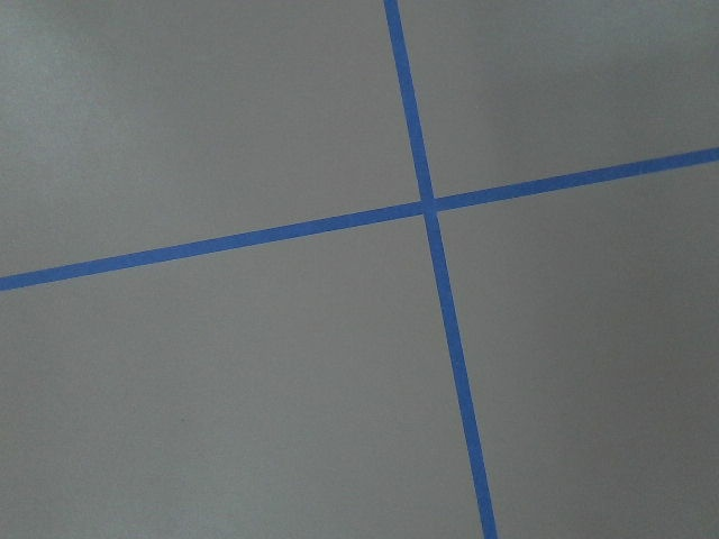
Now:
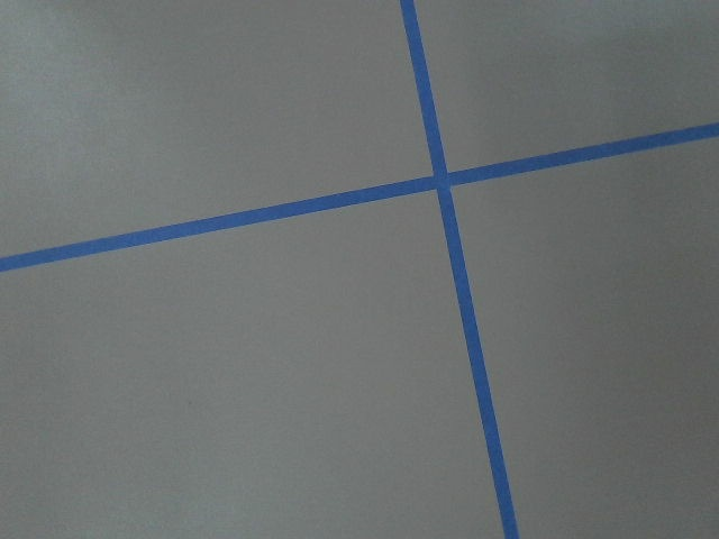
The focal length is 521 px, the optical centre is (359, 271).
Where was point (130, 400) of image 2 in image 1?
[125, 418]
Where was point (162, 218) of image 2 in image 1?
[156, 241]
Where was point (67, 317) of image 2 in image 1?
[63, 337]
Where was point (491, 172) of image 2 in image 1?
[476, 197]
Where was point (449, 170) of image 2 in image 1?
[436, 196]
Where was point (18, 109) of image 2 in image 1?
[14, 133]
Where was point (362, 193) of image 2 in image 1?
[351, 218]
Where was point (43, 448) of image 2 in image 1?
[39, 465]
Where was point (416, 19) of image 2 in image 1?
[404, 48]
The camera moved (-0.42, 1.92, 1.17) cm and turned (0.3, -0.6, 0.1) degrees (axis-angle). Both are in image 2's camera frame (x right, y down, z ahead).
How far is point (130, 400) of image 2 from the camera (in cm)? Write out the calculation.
Match in image 1: (125, 418)
Lens distortion: small
Without the rotation = (125, 418) rotated by (-0.3, 0.6, -0.1) degrees = (131, 421)
Shift in y = 421 - 400 = 21 px
Pixels from centre = 421 - 271 = 150 px
Depth = (focal length * move down - pixels from centre * move ahead) / shift = (521 * 1.92 - 150 * 1.17) / 21 = (1000.32 - 175.5) / 21 = 824.82 / 21 = 39.3 cm
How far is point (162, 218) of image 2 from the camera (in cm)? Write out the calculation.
Match in image 1: (156, 241)
Lens distortion: small
Without the rotation = (156, 241) rotated by (-0.3, 0.6, -0.1) degrees = (162, 244)
Shift in y = 244 - 218 = 26 px
Pixels from centre = 244 - 271 = -27 px
Depth = (focal length * move down - pixels from centre * move ahead) / shift = (521 * 1.92 - (-27) * 1.17) / 26 = (1000.32 - (-31.59)) / 26 = 1031.91 / 26 = 39.7 cm
